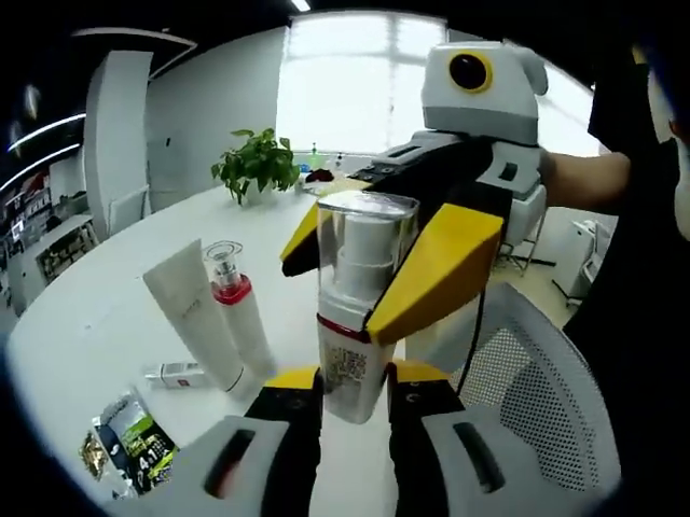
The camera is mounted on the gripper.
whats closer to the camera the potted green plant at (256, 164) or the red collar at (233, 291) The red collar
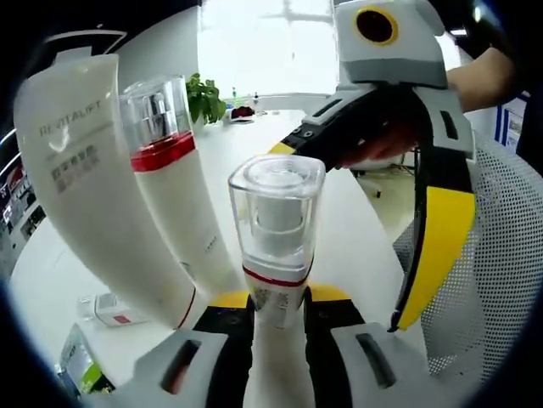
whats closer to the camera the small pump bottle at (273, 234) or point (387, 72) The small pump bottle at (273, 234)
